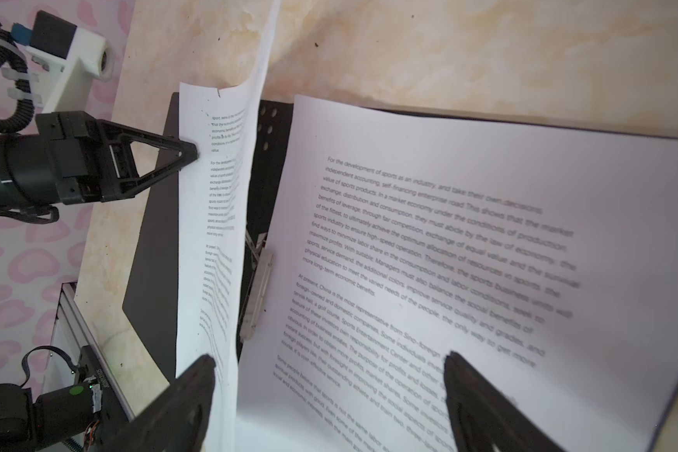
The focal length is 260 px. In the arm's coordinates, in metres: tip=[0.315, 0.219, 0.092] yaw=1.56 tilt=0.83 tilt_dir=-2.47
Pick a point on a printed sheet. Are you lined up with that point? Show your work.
Printed sheet: pixel (440, 248)
Spot straight below the gripper: (396, 325)
Offset right in the image ≈ 0.028 m
Offset up in the image ≈ 0.041 m
Image right, in the arm's axes = (cos(yaw), sin(yaw)) = (cos(1.56), sin(1.56)) = (0.011, 1.000)
Image up, in the arm's axes = (-sin(yaw), cos(yaw)) = (-1.000, 0.011)
Move = offset right × image right + offset up × image up = 0.028 × (0.011, 1.000) + 0.041 × (-1.000, 0.011) = (-0.041, 0.028) m
New position = tip + move = (0.315, 0.219) + (-0.041, 0.028) = (0.274, 0.247) m
Distance to move = √((-0.041)² + 0.028²) = 0.050 m
Lined up (within 0.02 m)? 0.050 ≥ 0.02, so no
